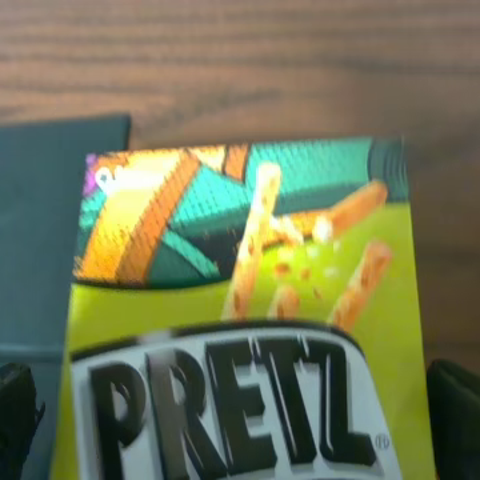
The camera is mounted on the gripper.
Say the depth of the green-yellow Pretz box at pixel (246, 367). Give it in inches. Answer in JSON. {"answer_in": 3.5}
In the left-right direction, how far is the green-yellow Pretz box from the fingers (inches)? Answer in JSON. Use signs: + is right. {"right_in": 0.2}
